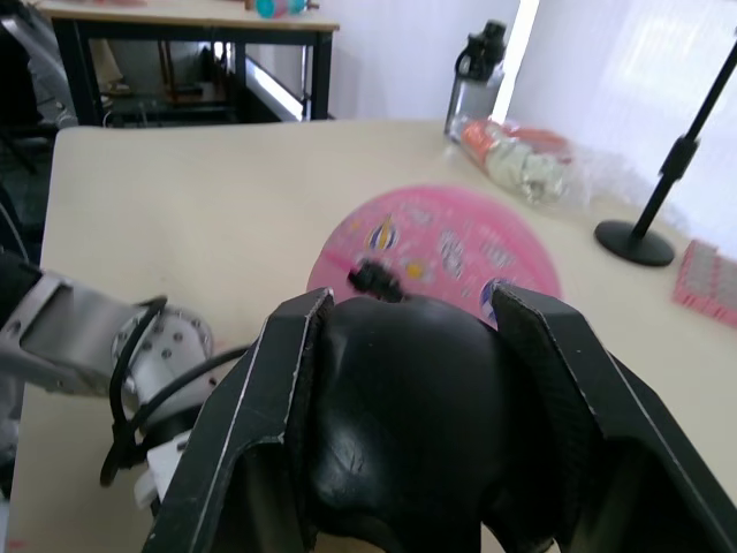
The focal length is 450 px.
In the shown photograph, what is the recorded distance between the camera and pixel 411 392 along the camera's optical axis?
2.61 inches

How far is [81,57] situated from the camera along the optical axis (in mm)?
1234

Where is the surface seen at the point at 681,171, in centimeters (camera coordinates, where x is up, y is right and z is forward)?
(12.8, 38.4, 55.0)

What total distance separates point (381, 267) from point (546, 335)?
0.20 m

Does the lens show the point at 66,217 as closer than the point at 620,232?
Yes

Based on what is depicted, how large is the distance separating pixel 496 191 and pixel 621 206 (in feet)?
0.66

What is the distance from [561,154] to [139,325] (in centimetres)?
66.5

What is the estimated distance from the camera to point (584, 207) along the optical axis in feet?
2.15

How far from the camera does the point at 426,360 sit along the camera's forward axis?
0.07 metres

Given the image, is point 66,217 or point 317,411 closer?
point 317,411

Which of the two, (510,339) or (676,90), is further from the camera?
(676,90)

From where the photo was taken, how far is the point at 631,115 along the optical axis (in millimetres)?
769

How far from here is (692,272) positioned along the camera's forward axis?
1.835 feet

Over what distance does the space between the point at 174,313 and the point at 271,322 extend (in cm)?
23.6

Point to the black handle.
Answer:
[403,416]

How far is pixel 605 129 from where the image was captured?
2.675 feet

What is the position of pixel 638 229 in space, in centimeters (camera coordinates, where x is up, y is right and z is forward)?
(6.1, 36.2, 60.1)

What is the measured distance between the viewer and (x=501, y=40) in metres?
0.76
